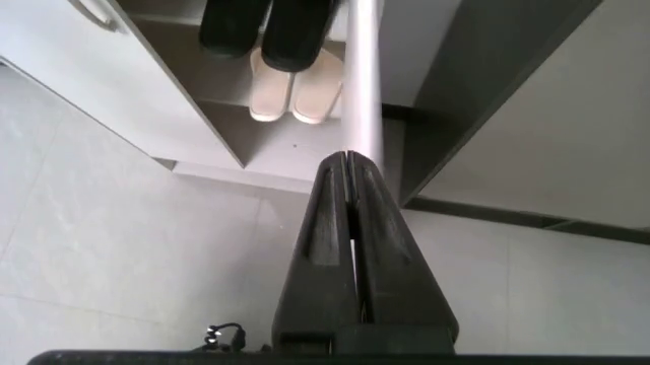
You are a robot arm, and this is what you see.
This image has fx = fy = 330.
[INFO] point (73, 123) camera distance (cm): 116
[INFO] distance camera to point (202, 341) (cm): 98
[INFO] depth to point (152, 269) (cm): 104
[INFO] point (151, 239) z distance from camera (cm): 106
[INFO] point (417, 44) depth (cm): 80
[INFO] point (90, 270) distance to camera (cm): 104
